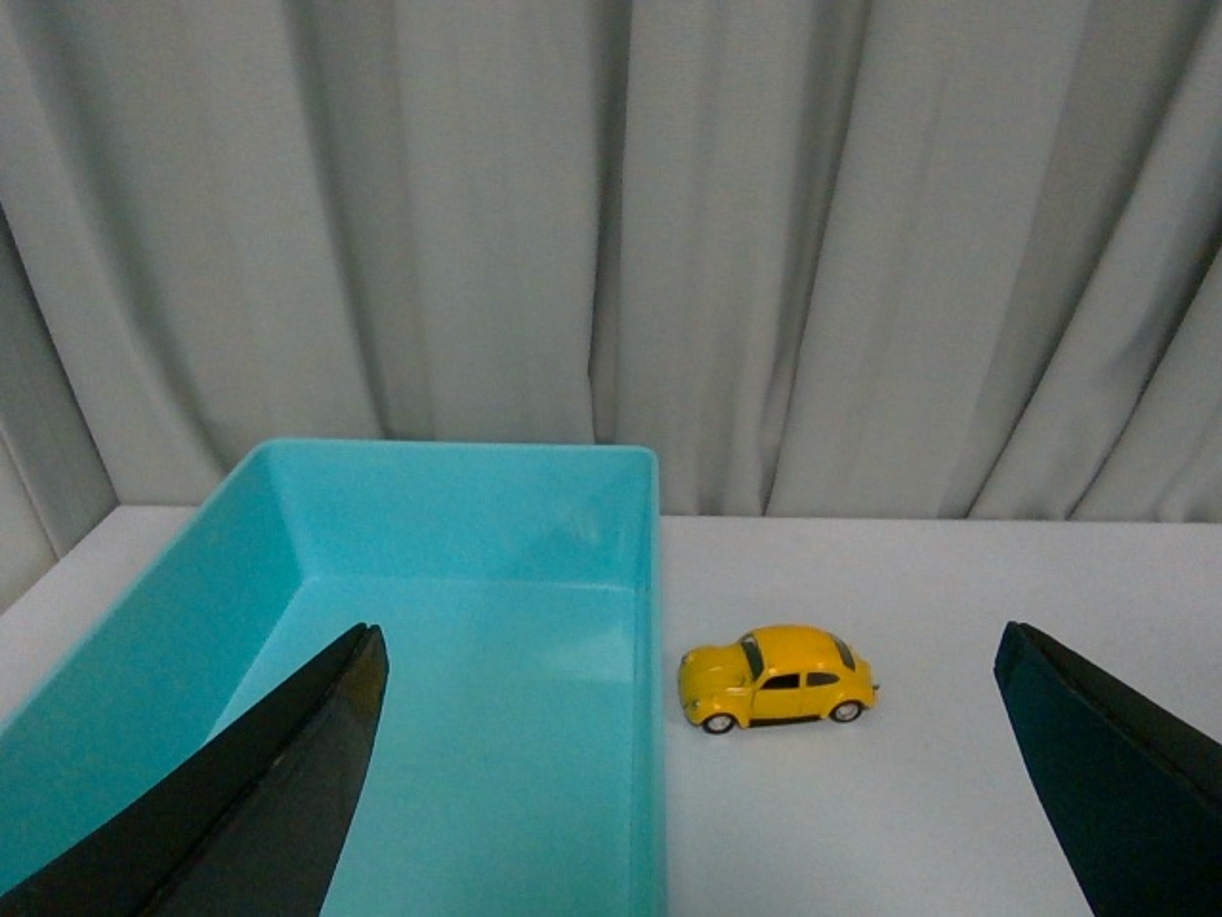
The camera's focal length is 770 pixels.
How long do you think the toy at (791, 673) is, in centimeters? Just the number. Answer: 10.1
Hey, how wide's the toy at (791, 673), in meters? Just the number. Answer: 0.048
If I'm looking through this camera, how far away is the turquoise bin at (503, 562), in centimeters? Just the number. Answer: 49.3
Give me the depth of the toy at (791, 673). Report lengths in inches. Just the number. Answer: 15.2
